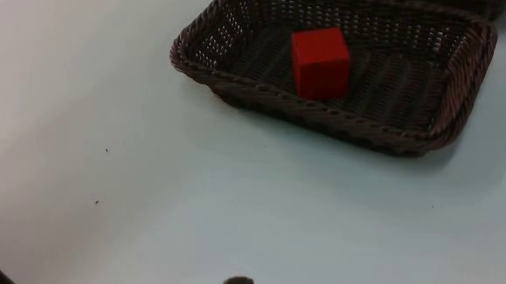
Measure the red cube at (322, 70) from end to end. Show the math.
Physical size: about 6.8 cm
Endpoints: (317, 29), (326, 98)
Apparent size = sqrt((326 - 317)^2 + (98 - 29)^2) = 70 px
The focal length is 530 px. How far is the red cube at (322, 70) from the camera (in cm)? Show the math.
Depth = focal length * physical size / apparent size = 530 * 6.8 / 70 = 51.5 cm
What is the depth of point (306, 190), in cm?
48.5
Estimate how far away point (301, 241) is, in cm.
45.0
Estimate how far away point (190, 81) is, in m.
0.595
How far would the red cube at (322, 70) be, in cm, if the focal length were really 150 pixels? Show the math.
Depth = focal length * physical size / apparent size = 150 * 6.8 / 70 = 14.6 cm
